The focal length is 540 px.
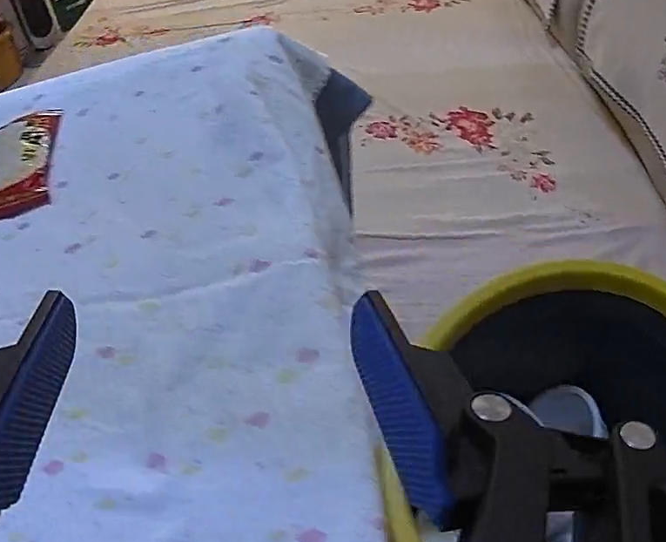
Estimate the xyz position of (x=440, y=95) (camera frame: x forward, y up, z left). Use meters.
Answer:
(1.259, 0.417, -0.279)

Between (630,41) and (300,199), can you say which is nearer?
(300,199)

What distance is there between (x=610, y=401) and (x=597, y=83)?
1.008 metres

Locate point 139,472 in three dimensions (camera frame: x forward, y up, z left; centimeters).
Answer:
(21.3, -9.2, 7.9)

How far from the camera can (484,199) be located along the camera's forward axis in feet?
3.351

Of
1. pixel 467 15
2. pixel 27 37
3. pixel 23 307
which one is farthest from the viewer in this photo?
pixel 27 37

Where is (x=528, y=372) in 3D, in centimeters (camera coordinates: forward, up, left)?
(35.9, -7.5, -14.0)

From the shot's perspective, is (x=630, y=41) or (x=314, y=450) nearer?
(x=314, y=450)

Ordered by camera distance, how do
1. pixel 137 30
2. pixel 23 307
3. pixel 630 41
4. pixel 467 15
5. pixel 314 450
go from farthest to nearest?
pixel 137 30 → pixel 467 15 → pixel 630 41 → pixel 23 307 → pixel 314 450

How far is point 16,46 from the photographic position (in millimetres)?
2024

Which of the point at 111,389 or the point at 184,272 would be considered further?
the point at 184,272

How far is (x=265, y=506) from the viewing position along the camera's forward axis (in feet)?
0.669

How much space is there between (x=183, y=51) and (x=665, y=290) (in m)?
0.407

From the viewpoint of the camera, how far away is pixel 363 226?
39.42 inches

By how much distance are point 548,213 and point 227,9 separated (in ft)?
4.680

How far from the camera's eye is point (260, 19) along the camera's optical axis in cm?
167.3

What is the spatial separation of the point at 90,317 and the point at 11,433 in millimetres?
210

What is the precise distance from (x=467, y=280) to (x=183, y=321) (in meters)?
0.708

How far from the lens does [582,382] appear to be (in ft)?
1.197

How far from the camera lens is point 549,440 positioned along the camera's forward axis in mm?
78

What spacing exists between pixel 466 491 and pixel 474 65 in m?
1.439

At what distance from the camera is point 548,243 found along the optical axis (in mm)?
932

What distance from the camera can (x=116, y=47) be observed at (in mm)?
1679
